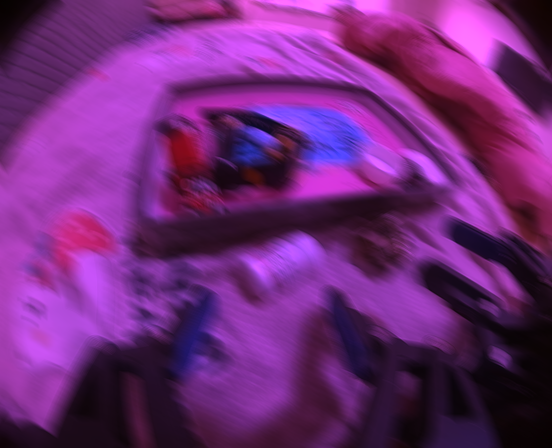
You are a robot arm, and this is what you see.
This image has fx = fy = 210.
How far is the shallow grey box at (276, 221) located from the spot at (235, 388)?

4.1 in

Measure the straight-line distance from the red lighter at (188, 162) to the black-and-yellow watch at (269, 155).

2.1 in

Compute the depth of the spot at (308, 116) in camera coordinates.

9.1 in

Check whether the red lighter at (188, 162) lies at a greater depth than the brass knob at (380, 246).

no

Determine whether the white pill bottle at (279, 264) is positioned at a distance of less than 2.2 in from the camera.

no

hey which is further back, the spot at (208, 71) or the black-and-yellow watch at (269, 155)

the spot at (208, 71)

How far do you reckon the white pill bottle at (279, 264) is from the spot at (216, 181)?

2.8 in

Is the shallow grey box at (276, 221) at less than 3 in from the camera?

no

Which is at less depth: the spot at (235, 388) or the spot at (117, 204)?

the spot at (235, 388)

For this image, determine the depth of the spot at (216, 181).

5.5 in

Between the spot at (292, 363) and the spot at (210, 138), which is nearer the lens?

the spot at (292, 363)

